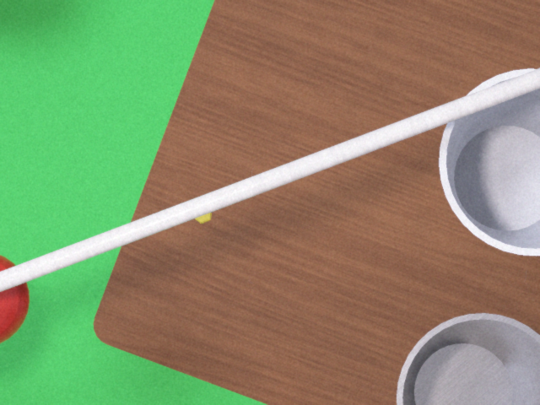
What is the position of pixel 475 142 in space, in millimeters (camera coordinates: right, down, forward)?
(98, -29, 791)

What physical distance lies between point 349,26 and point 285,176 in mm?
244

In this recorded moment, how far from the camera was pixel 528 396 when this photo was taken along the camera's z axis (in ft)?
2.83

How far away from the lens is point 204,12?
2.984 ft

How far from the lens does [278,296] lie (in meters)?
0.90

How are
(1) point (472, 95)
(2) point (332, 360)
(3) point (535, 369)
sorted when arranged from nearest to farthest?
(1) point (472, 95) → (3) point (535, 369) → (2) point (332, 360)

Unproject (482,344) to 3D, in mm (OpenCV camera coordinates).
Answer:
(113, 76, 884)

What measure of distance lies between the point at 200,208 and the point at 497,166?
0.17 m

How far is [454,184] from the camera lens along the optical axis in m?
0.79

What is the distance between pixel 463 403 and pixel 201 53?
236 mm

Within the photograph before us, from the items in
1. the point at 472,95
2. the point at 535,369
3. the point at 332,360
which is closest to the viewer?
the point at 472,95

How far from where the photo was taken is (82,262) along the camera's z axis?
900mm

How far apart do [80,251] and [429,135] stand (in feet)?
0.93

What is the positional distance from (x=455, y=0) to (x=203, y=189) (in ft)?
0.56

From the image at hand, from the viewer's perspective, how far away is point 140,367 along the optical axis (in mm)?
895

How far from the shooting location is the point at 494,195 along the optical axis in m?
0.79

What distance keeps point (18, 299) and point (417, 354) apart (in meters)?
0.21

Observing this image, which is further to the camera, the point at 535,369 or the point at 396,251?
the point at 396,251

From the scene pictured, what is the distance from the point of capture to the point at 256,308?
0.90m

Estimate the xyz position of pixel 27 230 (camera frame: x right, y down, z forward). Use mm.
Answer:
(-131, 15, 901)

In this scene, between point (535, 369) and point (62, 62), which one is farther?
point (62, 62)

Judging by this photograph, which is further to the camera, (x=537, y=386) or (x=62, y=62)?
(x=62, y=62)

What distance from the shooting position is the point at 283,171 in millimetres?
682
